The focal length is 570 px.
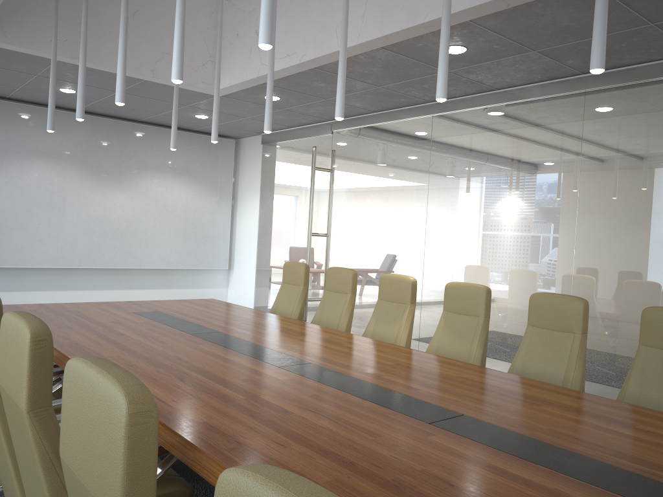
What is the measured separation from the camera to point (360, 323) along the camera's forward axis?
828 centimetres

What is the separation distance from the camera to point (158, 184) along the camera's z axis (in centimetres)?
1004

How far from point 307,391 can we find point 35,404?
5.07ft

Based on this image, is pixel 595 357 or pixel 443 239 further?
pixel 443 239

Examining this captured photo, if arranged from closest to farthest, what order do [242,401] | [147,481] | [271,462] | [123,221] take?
1. [147,481]
2. [271,462]
3. [242,401]
4. [123,221]

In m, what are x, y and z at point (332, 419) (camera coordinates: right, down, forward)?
(0.00, 0.78, 2.61)

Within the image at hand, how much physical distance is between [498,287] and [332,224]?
10.1 feet

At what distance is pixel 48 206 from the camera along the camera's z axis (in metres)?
8.94

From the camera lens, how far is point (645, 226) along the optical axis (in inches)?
210

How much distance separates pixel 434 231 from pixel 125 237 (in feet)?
17.7

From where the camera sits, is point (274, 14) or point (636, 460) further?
point (274, 14)

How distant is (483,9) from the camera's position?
4.30 metres

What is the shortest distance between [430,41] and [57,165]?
6.49 meters

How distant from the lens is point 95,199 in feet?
30.8

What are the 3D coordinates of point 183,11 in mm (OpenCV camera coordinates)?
(-913, -1465, 3545)

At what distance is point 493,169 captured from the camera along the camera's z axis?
6.63 meters

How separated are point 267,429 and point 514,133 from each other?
506cm

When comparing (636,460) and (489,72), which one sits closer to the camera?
(636,460)

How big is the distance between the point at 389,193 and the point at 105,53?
3.92 metres

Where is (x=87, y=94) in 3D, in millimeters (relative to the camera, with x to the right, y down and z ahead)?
(-3409, -2150, 8029)

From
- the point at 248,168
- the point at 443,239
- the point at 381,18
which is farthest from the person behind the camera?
the point at 248,168

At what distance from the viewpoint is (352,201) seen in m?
8.49

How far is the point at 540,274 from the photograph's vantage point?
20.1 ft
